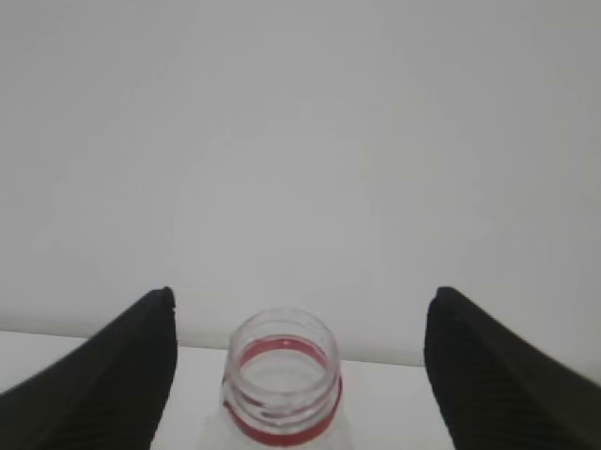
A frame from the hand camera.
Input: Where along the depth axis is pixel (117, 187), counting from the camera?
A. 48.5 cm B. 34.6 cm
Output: B
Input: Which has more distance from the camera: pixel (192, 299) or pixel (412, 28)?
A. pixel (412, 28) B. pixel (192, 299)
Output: B
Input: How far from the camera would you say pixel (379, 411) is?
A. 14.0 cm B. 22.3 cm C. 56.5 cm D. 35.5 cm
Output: D
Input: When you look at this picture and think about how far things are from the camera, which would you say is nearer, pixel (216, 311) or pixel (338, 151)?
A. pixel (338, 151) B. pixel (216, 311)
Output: A
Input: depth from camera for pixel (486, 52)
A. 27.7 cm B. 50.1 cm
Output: A
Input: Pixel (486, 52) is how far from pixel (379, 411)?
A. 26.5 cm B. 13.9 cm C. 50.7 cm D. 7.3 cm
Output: A
